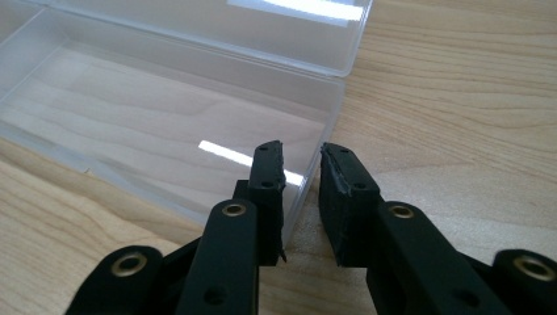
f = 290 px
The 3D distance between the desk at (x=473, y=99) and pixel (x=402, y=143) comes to 4 centimeters.
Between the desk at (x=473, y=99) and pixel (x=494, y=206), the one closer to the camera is pixel (x=494, y=206).
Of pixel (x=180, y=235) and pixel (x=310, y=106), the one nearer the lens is pixel (x=180, y=235).
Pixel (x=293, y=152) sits 12 centimeters from the camera.
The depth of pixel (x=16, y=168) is 13 centimeters.
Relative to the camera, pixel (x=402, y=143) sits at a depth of 12 centimeters.
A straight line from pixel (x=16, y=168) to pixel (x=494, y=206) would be 20 centimeters long.
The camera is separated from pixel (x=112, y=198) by 12 centimeters.
